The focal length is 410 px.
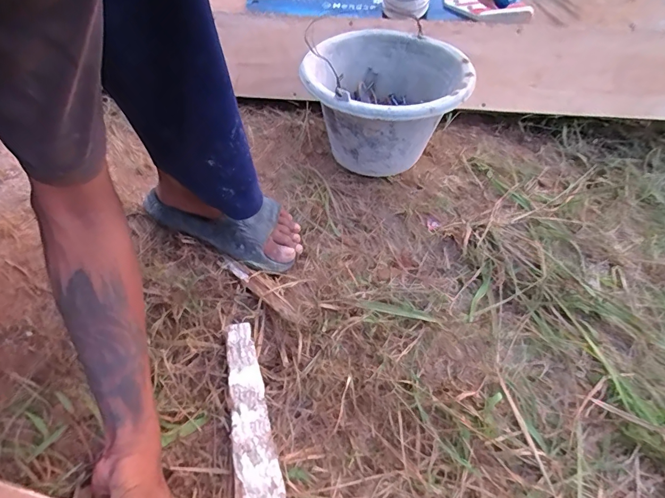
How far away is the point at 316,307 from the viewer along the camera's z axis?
569 mm

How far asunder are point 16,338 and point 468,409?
0.578 meters

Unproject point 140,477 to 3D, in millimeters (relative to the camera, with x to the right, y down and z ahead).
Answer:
(-185, 218, 379)

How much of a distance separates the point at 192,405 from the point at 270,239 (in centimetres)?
24.7

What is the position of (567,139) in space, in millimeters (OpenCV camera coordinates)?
(446, -210, 809)

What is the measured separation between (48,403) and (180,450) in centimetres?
17.0

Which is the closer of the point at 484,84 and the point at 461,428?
the point at 461,428

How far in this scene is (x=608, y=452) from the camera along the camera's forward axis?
47.4 cm

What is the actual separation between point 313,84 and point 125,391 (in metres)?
0.468

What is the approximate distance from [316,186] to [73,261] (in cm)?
41.3

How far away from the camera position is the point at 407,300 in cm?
58.7

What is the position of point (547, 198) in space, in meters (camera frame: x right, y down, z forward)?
(0.347, -0.082, 0.685)

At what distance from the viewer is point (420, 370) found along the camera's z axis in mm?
524

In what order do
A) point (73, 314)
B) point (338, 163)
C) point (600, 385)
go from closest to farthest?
point (73, 314), point (600, 385), point (338, 163)

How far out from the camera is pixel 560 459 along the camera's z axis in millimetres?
457

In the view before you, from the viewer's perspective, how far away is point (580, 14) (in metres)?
0.806

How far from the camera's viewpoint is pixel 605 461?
46.6 cm

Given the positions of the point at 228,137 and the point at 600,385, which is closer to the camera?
the point at 228,137

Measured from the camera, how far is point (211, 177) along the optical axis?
0.451 metres

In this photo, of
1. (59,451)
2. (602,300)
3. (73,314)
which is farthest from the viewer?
(602,300)

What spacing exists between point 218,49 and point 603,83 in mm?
706

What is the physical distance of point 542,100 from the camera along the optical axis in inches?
30.68

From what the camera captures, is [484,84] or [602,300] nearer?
[602,300]
